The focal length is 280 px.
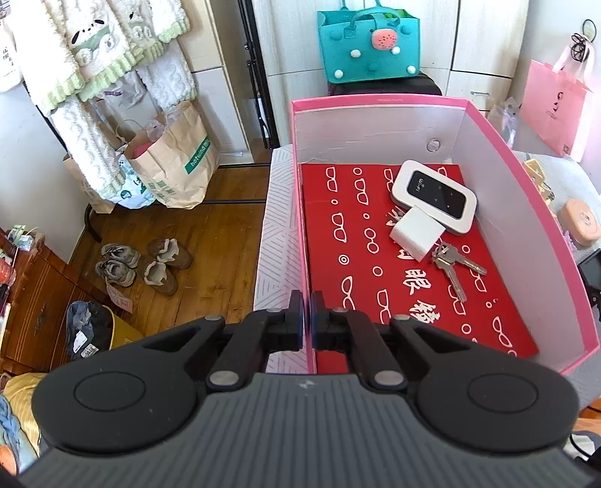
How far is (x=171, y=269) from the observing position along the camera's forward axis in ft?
3.482

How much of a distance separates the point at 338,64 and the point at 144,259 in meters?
1.035

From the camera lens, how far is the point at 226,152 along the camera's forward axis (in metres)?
1.298

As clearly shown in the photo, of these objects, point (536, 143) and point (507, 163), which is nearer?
point (507, 163)

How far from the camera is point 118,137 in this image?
1090mm

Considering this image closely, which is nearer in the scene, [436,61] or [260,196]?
[436,61]

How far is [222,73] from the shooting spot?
3.141 ft

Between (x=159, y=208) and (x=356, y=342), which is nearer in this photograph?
(x=356, y=342)

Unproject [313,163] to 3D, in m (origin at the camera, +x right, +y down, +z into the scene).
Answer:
(0.011, -0.079, 0.319)

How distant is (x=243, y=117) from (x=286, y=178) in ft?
3.205

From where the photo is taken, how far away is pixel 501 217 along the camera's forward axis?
0.753 ft

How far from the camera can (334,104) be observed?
272 millimetres

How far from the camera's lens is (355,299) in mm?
232

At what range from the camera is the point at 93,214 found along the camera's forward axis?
1141mm

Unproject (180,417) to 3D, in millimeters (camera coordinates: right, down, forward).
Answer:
(-26, 39, 45)

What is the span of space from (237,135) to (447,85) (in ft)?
3.090

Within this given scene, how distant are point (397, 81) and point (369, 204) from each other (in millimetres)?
679

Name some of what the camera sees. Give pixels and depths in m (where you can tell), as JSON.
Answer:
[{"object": "white pocket router", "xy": [434, 195], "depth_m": 0.281}, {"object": "pink box", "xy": [301, 225]}, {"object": "white charger cube", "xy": [415, 234], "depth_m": 0.252}]
